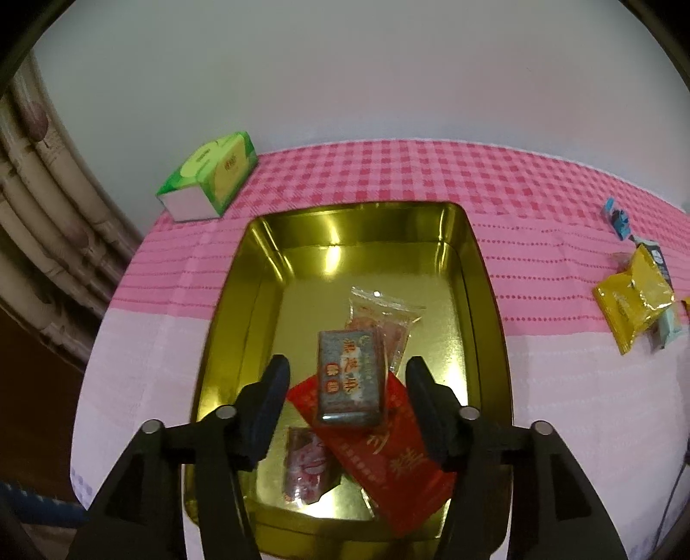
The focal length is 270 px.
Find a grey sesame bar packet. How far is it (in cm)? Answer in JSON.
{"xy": [350, 384], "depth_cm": 12.0}
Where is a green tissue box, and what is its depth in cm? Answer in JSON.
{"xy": [211, 177], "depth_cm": 27.4}
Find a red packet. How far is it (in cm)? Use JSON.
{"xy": [397, 465], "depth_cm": 10.7}
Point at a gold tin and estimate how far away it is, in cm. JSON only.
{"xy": [487, 302], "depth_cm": 14.6}
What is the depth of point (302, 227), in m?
0.220
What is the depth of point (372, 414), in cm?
11.0
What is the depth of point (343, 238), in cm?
22.9
